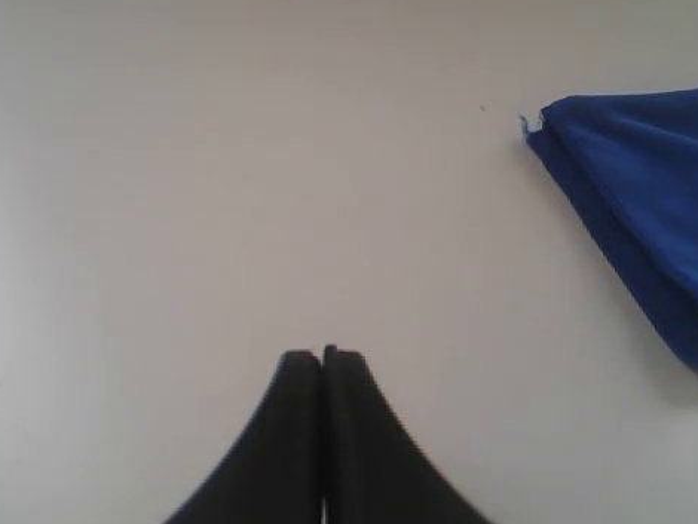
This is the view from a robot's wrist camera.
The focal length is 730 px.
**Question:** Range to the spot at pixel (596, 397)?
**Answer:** 0.273m.

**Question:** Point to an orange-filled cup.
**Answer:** No orange-filled cup visible.

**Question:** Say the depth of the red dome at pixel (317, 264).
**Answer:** Can't see any red dome.

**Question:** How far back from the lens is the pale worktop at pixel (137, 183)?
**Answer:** 0.351m.

